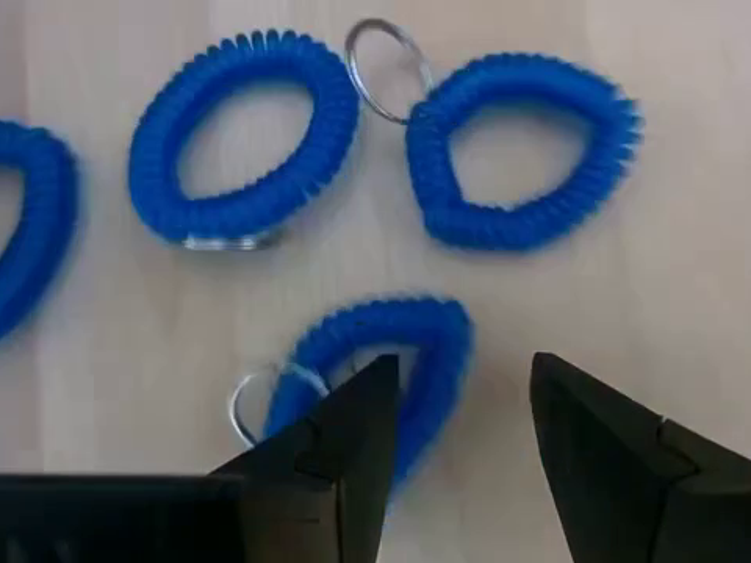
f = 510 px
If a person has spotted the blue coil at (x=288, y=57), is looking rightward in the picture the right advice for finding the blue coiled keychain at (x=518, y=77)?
yes

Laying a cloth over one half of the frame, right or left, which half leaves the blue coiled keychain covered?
right

